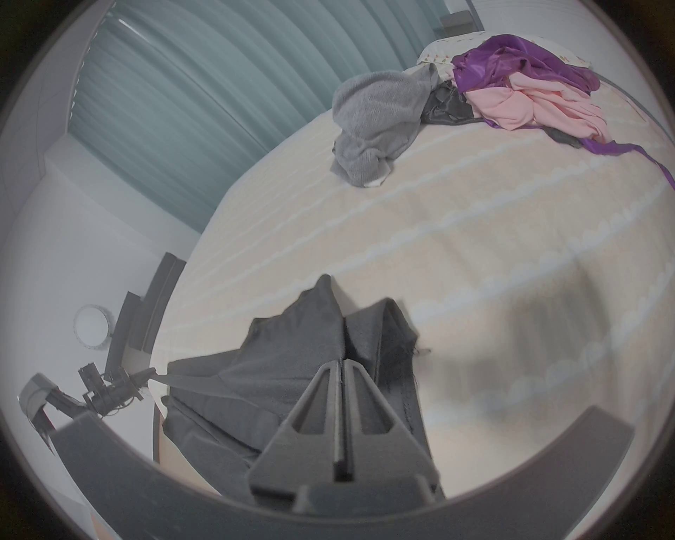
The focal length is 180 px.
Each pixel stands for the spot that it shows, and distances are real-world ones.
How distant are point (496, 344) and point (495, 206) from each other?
0.410 ft

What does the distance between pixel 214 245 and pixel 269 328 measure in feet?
1.80

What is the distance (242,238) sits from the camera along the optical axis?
16.98 inches

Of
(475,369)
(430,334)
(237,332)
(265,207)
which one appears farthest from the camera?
(265,207)

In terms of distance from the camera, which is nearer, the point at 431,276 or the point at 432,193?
the point at 431,276

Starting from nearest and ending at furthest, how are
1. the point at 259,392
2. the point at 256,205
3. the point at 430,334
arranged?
the point at 430,334, the point at 259,392, the point at 256,205

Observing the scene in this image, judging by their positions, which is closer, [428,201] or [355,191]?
[428,201]

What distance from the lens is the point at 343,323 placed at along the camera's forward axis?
14.6 cm

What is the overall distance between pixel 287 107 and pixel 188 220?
193.5cm

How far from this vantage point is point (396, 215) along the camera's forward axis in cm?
19.5

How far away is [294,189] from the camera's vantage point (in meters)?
0.39

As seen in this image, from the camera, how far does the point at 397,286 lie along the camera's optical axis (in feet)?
0.51

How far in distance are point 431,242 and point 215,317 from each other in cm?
39.9

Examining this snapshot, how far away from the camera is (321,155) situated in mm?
419

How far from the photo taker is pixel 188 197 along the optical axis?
1.63m

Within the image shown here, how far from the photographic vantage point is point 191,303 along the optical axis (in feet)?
1.53

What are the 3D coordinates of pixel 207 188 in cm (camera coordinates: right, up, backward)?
(-136.9, 85.6, -156.4)

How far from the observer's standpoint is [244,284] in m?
0.31

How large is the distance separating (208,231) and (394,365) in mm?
1086

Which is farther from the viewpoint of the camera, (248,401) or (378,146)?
(378,146)

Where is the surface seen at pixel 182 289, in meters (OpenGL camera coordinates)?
(-0.673, -0.085, -0.639)

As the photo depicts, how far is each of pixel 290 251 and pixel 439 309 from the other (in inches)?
8.60

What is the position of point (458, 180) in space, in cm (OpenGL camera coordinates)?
(13.7, 10.0, -16.8)
